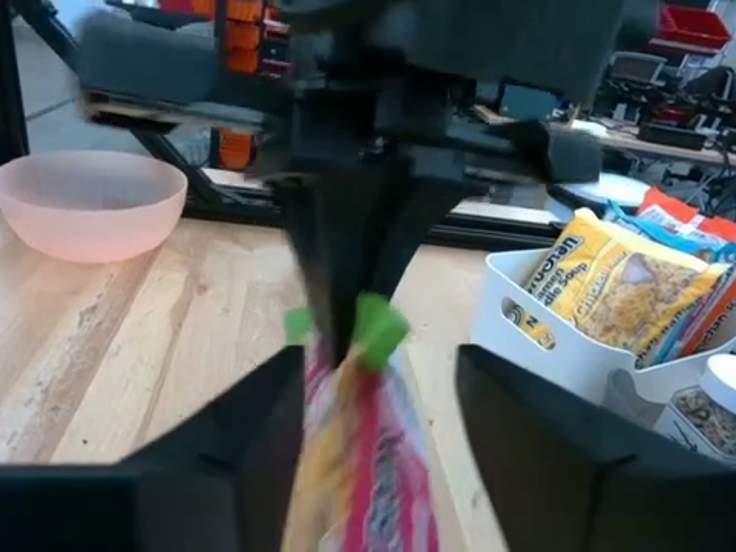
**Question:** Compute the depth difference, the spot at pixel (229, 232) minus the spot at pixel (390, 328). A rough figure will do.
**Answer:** About 16 in

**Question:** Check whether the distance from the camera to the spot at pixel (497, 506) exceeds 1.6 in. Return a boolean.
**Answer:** True

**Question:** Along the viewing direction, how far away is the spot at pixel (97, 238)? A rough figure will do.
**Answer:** About 17 in

